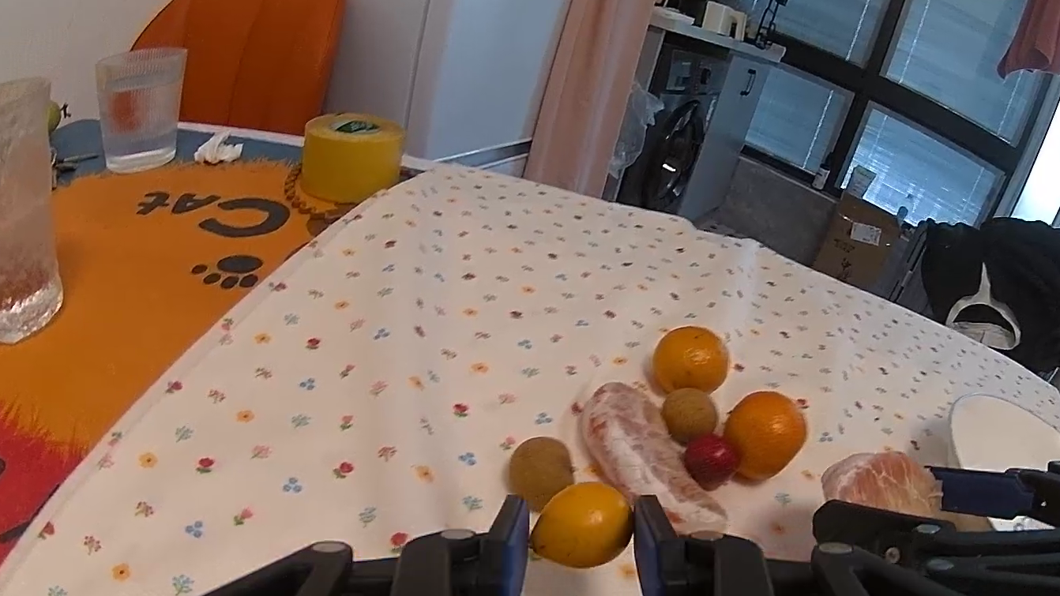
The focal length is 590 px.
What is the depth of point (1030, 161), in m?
1.895
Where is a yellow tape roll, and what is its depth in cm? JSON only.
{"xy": [351, 158], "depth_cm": 38.1}
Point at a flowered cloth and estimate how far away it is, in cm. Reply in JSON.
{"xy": [359, 403], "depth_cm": 23.3}
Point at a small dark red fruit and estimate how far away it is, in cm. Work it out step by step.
Pixel: (710, 461)
Opposite edges: (691, 441), (728, 478)
Size in pixels = √((728 - 691)² + (478 - 441)²) = 52 px
Real size ≈ 2.3 cm
Depth = focal length · real size / size in pixels = 590 · 2.3 / 52 = 26.1 cm
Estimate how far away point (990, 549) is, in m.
0.123
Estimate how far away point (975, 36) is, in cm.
190.8
